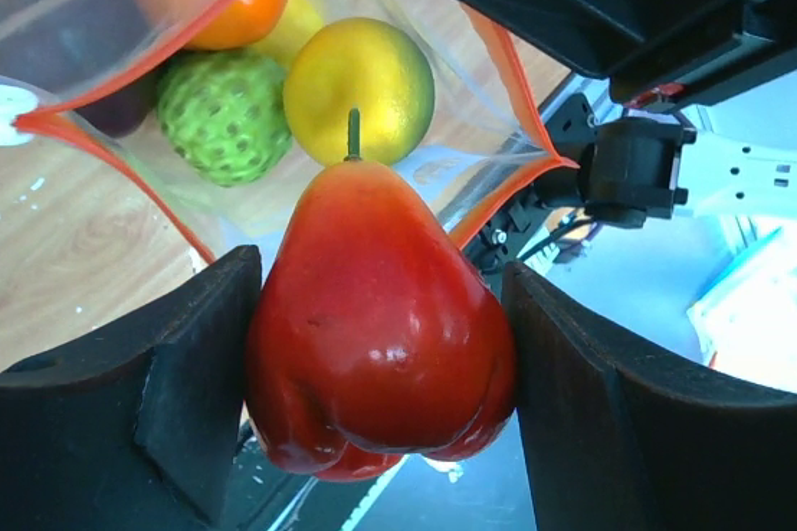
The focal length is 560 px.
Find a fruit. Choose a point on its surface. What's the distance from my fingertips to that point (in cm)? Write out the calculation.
Where the fingertips would meet: at (381, 263), depth: about 14.9 cm
Fruit: at (361, 62), depth: about 25.0 cm
Forward = object depth - fingertip depth = 25.0 - 14.9 = 10.1 cm
Right of the fingertips: about -0.9 cm
Down from the fingertips: about -7.7 cm
Total distance = sqrt(forward^2 + right^2 + down^2) = sqrt(10.1^2 + (-0.9)^2 + (-7.7)^2) = 12.7 cm
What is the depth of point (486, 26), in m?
0.192
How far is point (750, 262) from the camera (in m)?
0.796
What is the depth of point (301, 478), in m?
0.425
